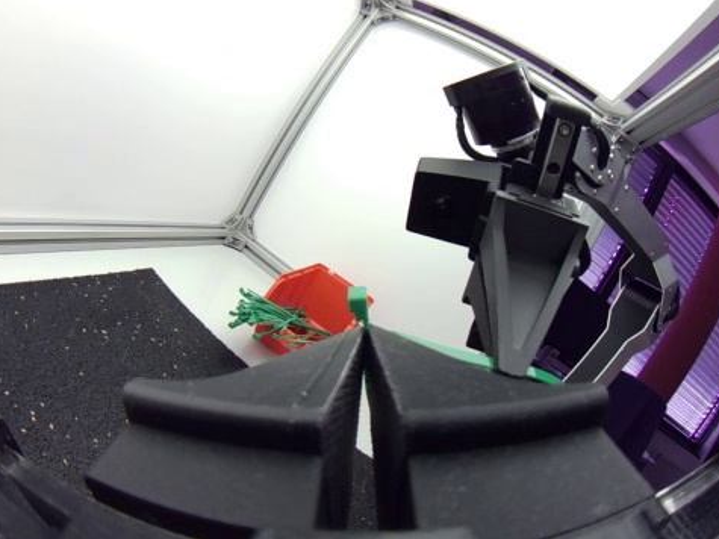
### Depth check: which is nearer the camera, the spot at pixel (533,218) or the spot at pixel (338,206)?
The spot at pixel (533,218).

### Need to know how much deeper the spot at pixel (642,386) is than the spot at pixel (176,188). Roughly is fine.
4 inches.

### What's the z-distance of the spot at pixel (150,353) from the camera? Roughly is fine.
14 inches.

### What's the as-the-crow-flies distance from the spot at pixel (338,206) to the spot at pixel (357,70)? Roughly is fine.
14 inches.

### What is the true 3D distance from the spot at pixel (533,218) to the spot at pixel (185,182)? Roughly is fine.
27 inches.

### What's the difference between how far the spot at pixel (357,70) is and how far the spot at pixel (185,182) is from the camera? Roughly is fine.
5 inches.

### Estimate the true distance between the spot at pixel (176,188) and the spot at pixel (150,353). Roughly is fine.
16 inches.

